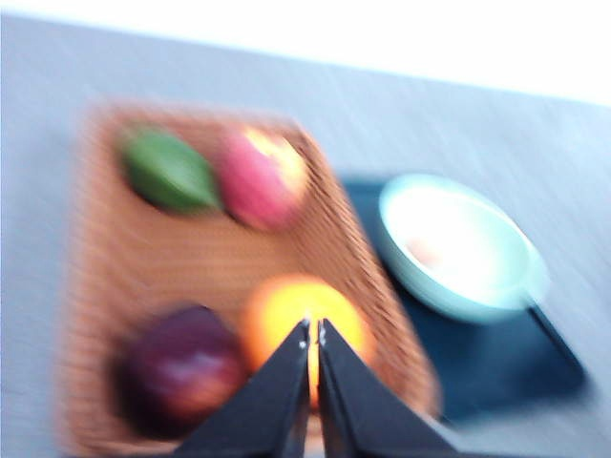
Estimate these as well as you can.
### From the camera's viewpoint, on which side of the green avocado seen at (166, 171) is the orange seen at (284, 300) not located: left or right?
Left

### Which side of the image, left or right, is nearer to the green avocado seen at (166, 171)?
Left

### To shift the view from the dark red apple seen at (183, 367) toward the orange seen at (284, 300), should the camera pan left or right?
Right

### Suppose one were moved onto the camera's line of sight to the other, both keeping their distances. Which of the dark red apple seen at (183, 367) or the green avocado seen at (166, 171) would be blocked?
The green avocado

